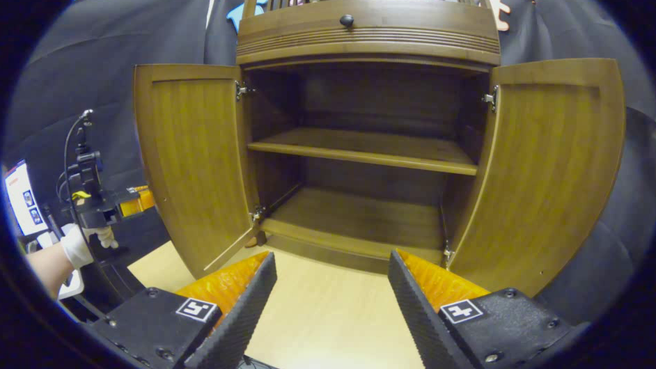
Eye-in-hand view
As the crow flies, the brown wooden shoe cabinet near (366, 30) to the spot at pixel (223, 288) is 44.8 cm.
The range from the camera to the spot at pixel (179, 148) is 34.3 cm.
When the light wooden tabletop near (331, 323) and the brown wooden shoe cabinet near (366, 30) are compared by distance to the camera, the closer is the brown wooden shoe cabinet.
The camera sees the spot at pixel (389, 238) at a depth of 59.3 cm.
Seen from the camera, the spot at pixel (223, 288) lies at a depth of 9.5 cm.
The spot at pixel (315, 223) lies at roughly 66.8 cm from the camera.
